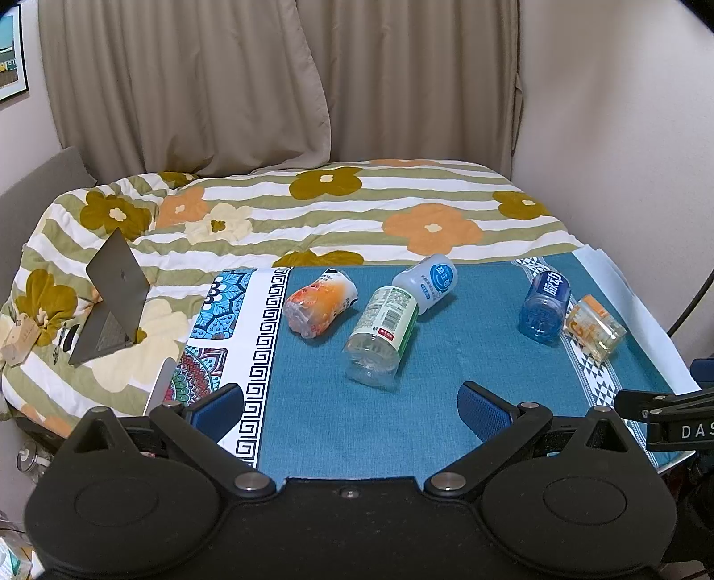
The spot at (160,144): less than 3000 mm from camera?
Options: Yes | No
Yes
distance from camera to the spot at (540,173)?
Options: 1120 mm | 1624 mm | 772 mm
1120 mm
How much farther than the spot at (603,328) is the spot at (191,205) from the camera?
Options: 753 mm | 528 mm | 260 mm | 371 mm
753 mm
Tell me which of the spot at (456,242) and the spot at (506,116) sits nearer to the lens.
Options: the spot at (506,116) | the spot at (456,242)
the spot at (456,242)
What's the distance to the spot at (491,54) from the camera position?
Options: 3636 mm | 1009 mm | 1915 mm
1009 mm
